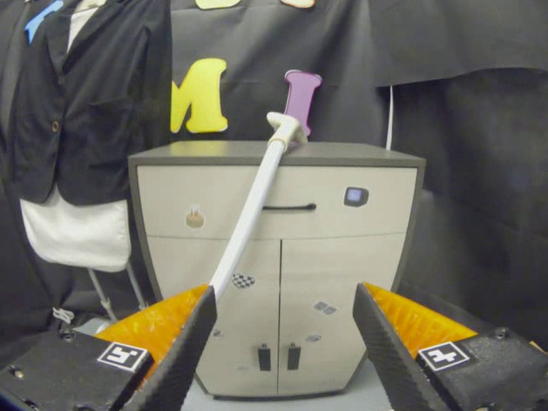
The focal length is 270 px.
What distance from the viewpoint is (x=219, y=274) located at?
1.080ft

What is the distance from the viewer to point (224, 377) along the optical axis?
2.288ft

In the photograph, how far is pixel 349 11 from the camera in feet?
2.630

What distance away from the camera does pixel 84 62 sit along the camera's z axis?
0.420 metres

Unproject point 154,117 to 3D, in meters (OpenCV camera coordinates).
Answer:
(-0.267, -0.216, 0.532)

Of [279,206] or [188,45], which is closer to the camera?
[279,206]

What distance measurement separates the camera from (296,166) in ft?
1.408

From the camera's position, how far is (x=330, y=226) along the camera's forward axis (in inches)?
18.92

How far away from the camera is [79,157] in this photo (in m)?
0.464

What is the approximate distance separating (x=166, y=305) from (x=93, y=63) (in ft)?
2.080

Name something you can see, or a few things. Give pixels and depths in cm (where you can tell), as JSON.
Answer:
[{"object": "garment steamer", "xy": [254, 208], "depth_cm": 36.1}, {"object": "beige cabinet", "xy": [332, 213], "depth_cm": 47.0}, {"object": "white garment", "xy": [78, 234], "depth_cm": 49.4}, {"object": "black jacket", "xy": [91, 103]}]

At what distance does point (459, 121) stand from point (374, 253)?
1.623 feet

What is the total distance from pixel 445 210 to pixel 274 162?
25.49 inches

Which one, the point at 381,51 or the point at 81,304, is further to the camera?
the point at 81,304

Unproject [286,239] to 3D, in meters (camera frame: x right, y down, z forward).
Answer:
(0.022, 0.070, 0.487)

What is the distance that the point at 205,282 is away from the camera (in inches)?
19.67

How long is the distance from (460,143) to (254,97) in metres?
0.737

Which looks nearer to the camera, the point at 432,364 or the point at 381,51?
the point at 432,364
